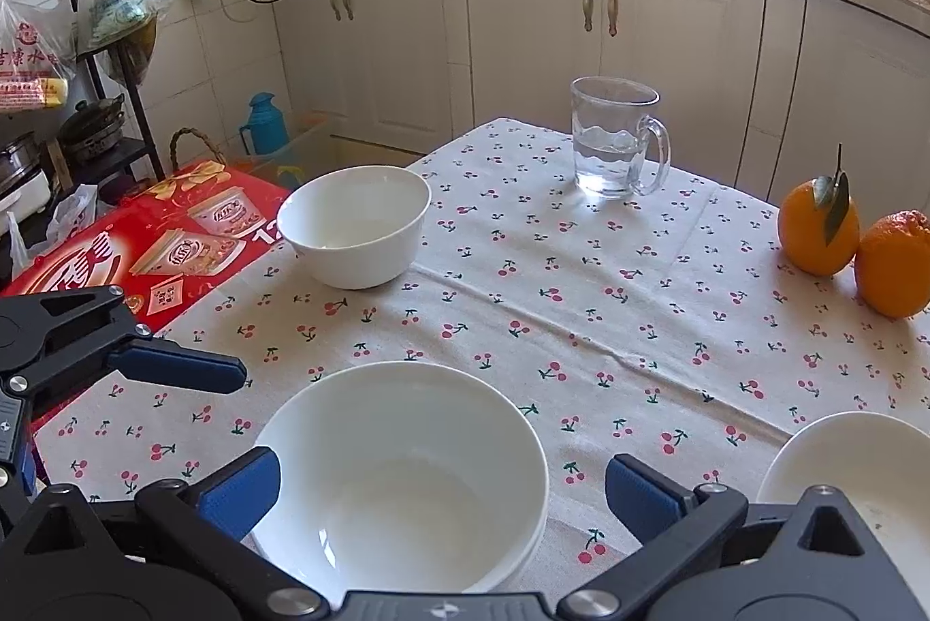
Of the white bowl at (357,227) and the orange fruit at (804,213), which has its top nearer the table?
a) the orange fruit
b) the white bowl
b)
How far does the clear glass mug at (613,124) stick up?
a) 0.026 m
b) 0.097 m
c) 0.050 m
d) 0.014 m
b)
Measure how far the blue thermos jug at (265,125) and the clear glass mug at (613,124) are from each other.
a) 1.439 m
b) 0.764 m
a)
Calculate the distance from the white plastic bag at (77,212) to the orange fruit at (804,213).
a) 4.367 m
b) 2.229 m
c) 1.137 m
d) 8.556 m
c)
